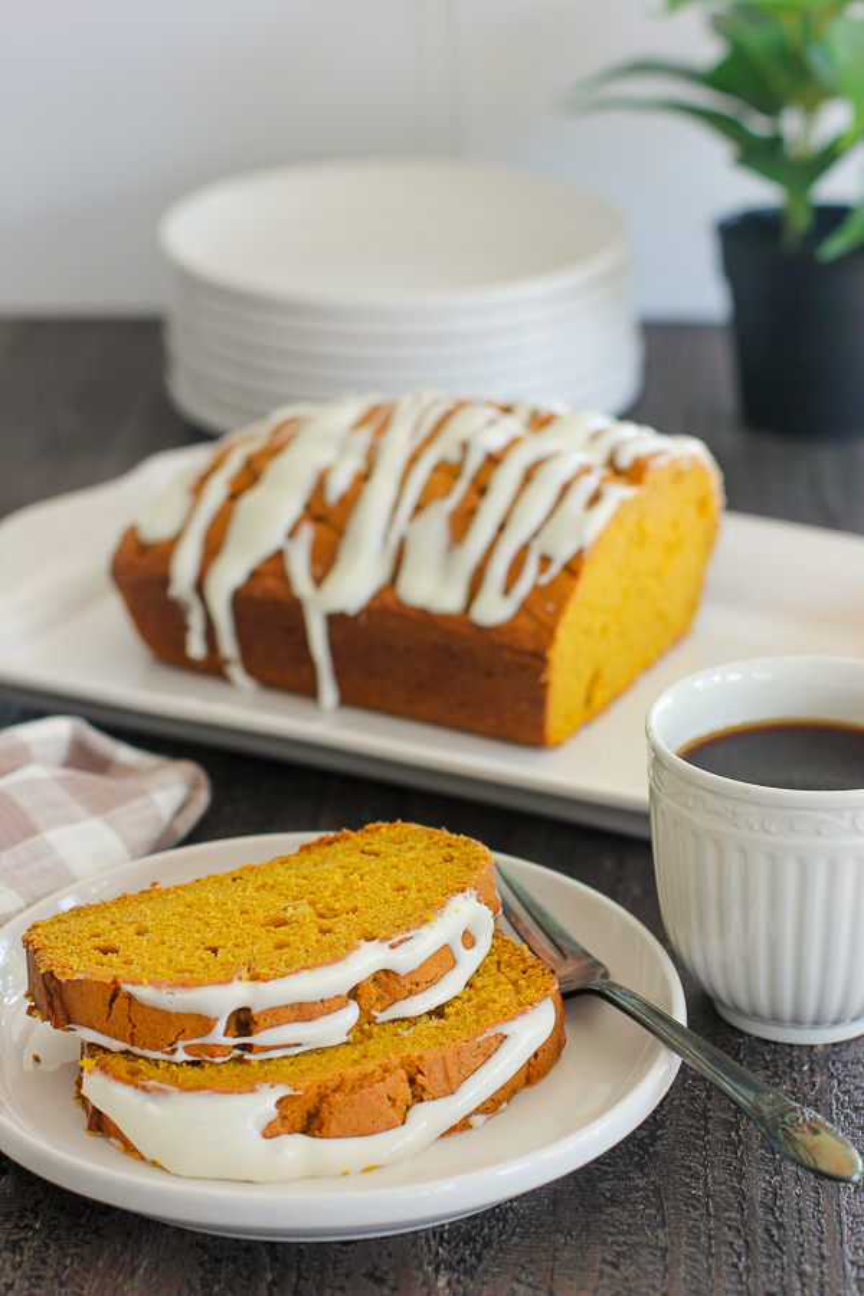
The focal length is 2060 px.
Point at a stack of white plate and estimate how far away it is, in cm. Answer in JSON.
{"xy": [398, 290], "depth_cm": 96.7}
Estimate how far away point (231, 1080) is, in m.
0.476
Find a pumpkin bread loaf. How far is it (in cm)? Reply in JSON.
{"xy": [432, 560], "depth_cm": 65.7}
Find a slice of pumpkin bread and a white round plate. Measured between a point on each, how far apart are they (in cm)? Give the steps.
Slice of pumpkin bread: at (339, 1086), depth ≈ 47.3 cm
White round plate: at (399, 359), depth ≈ 84.6 cm
Offset across the image ≈ 22.0 cm
Depth offset = 84.6 − 47.3 = 37.3 cm
Straight-line distance = √(offset across the image² + depth offset²) = √(22.0² + 37.3²) = 43.3 cm
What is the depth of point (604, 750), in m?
0.647
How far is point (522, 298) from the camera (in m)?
0.847
